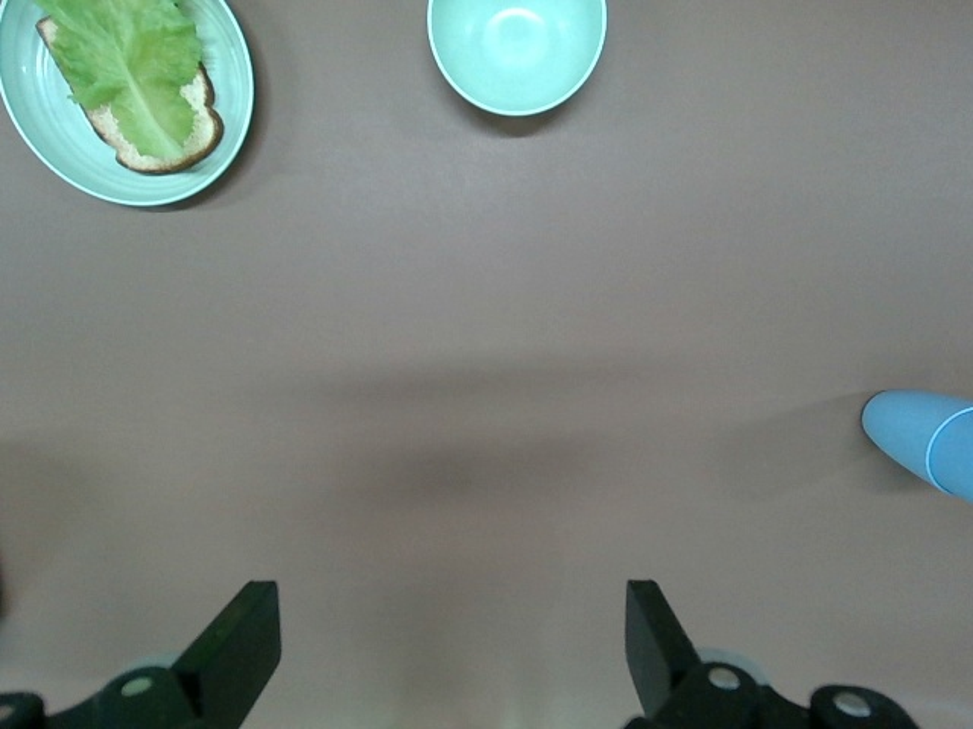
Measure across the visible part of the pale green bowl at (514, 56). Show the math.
Physical size ≈ 12.6 cm
Edges: (435, 57), (598, 57)
Apparent size = 598 - 435 = 163 px
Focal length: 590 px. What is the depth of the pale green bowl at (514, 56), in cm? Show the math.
Distance = focal length · physical size / apparent size = 590 · 12.6 / 163 = 45.6 cm
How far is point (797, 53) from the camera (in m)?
0.495
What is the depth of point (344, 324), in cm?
53.6
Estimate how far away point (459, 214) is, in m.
0.518
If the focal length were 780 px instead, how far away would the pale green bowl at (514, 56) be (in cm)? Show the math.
Distance = focal length · physical size / apparent size = 780 · 12.6 / 163 = 60.3 cm
